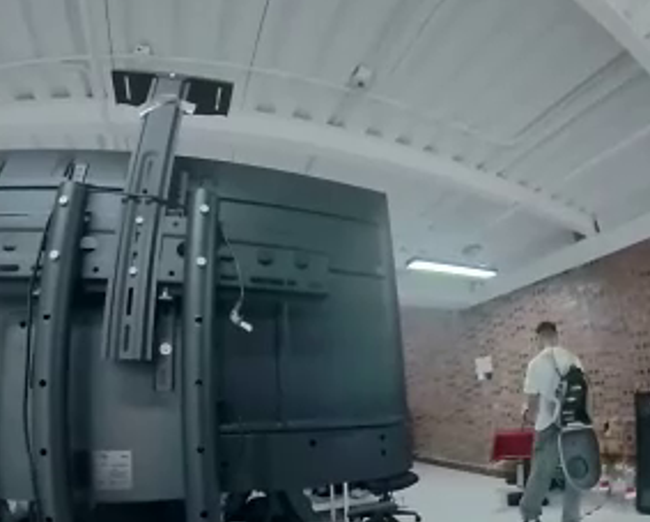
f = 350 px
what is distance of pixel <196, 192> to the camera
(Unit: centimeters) 54.2 centimeters.
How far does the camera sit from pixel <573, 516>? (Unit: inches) Estimated at 60.6 inches.
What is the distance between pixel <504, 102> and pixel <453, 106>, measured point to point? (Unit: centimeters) About 30.3 centimeters apart.
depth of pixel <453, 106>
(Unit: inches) Looks like 80.5 inches.
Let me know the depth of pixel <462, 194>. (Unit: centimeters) Approximately 270.5 centimeters.
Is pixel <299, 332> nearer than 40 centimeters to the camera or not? No.
